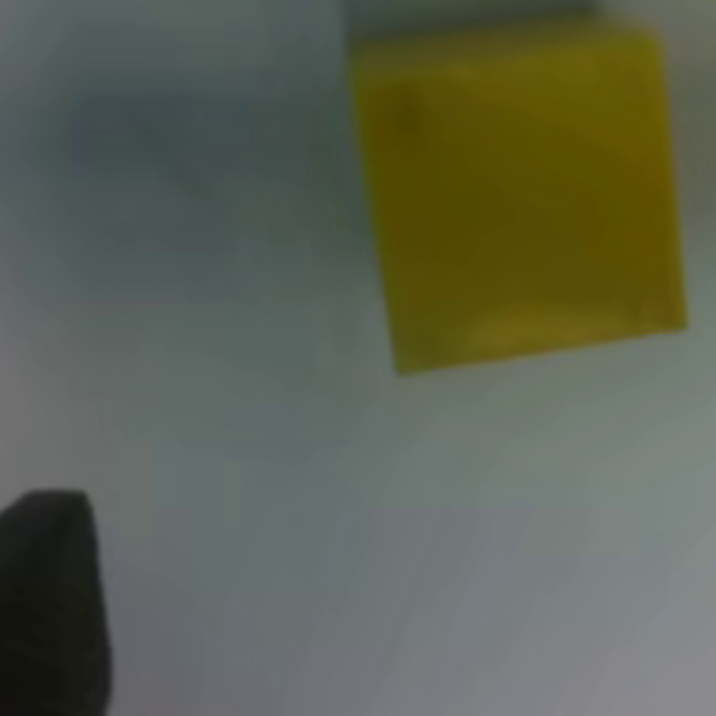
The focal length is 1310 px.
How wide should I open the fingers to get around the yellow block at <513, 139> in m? 0.035
